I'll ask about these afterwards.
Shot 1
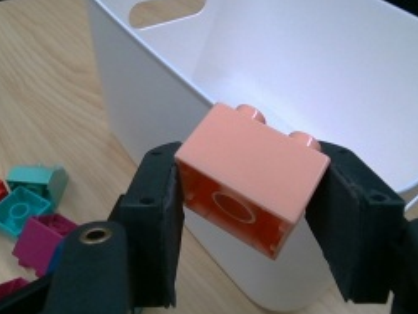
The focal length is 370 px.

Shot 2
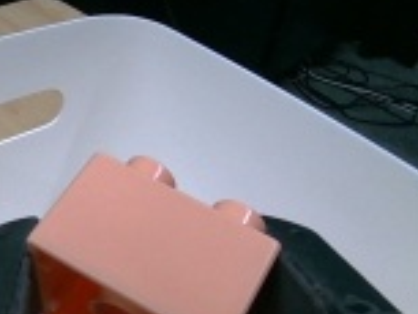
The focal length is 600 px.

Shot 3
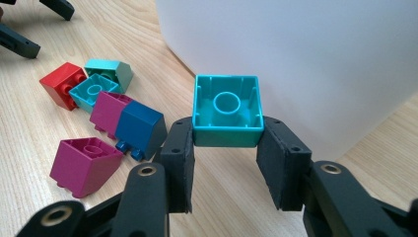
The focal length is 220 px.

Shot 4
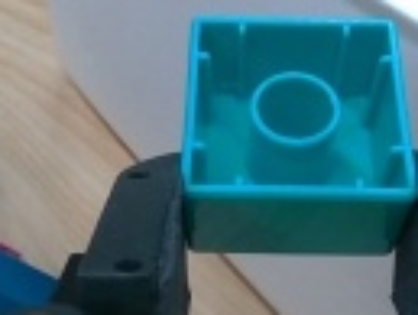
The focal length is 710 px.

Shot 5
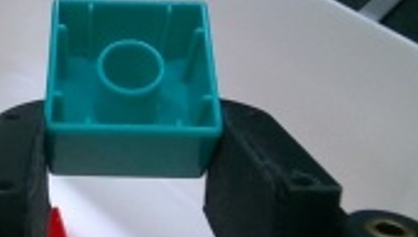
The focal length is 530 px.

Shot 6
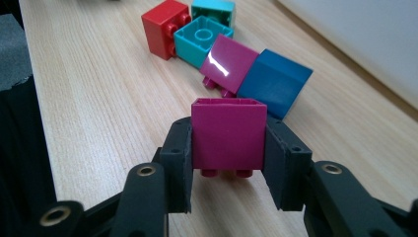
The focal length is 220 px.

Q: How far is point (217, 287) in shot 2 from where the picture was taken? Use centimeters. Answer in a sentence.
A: Its depth is about 8.5 centimetres.
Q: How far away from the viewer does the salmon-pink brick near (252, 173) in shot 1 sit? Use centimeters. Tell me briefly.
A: Somewhere near 8.5 centimetres.
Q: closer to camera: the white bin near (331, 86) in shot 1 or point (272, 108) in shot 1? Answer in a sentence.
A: That would be the white bin near (331, 86) in shot 1.
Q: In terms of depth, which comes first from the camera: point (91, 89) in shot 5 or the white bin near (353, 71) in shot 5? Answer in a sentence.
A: Point (91, 89) in shot 5 is closer to the camera.
